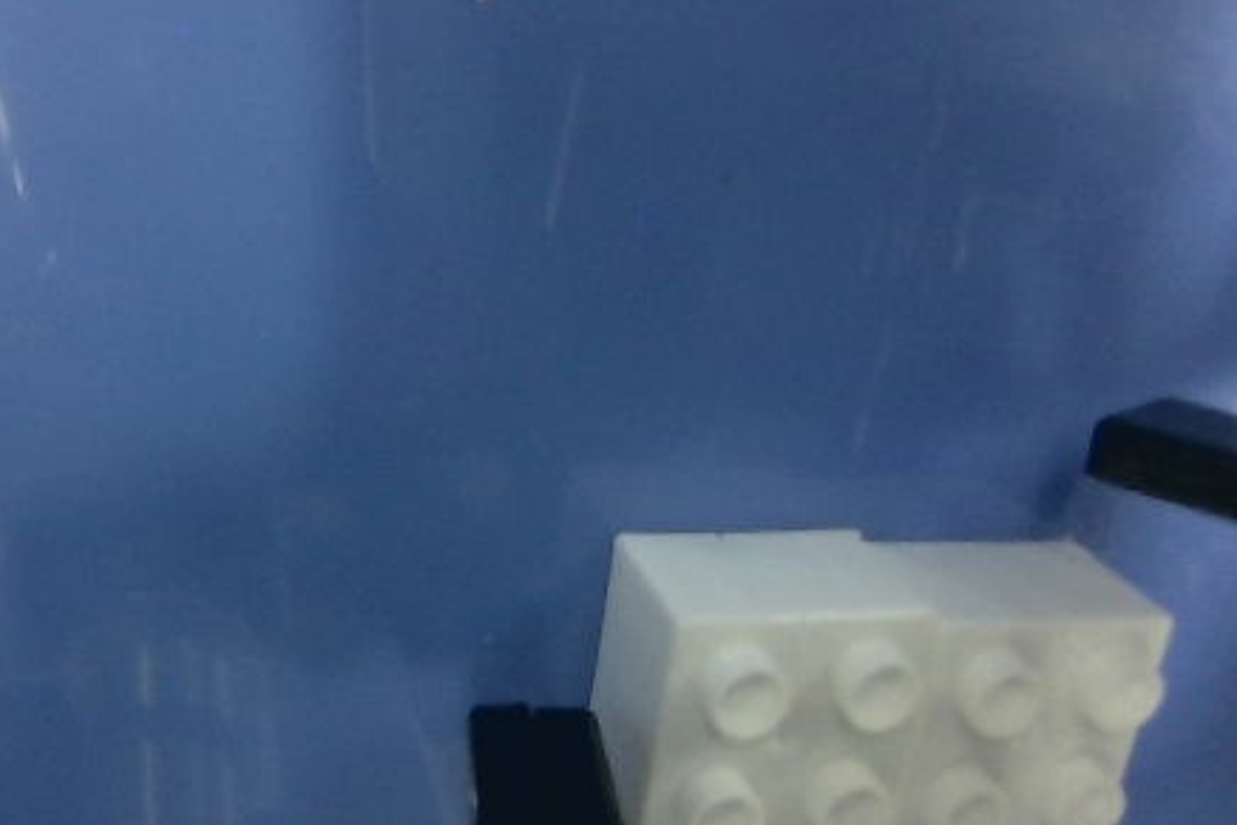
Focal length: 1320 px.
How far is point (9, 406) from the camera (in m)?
0.139
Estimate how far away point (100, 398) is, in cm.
14.1
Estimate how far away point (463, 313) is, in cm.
14.7
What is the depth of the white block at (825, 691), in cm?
15.8
